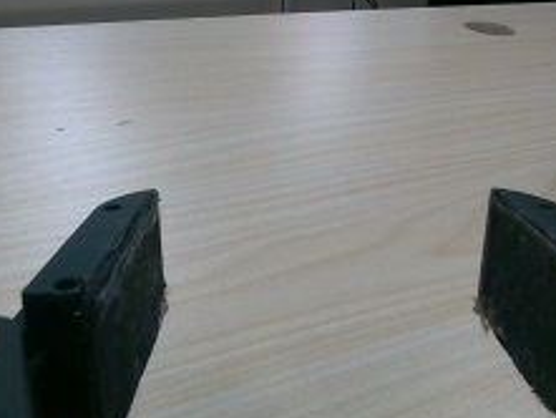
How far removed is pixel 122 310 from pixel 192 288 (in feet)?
0.367

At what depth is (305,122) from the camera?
0.307 metres

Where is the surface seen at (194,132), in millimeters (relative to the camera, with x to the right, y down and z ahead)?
(-44, -41, 289)

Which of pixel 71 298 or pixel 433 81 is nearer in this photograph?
pixel 71 298

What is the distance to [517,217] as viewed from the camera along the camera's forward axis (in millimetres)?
88

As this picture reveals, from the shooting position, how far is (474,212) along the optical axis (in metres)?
0.240

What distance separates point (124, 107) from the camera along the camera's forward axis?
31.0 cm

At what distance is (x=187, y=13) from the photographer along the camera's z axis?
5.146ft

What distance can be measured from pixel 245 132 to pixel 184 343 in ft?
0.490

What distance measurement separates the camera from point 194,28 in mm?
450

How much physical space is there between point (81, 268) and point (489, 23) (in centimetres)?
54.4

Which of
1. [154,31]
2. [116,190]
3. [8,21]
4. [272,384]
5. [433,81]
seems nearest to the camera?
[272,384]

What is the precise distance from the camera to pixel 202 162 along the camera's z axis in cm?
26.2

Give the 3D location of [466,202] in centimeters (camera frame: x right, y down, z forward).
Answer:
(8.5, -0.3, 24.6)

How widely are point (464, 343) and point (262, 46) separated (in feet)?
1.007

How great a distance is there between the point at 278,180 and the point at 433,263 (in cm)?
8.1

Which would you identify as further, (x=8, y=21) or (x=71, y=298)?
(x=8, y=21)

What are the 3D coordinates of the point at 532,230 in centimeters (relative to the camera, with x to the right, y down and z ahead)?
(3.9, 0.3, 8.5)

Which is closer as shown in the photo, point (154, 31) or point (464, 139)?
point (464, 139)

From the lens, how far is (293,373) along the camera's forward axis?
0.531ft

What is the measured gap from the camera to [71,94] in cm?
32.1

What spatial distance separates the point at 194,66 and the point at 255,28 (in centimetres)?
11.1

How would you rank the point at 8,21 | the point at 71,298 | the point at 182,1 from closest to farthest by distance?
the point at 71,298
the point at 8,21
the point at 182,1
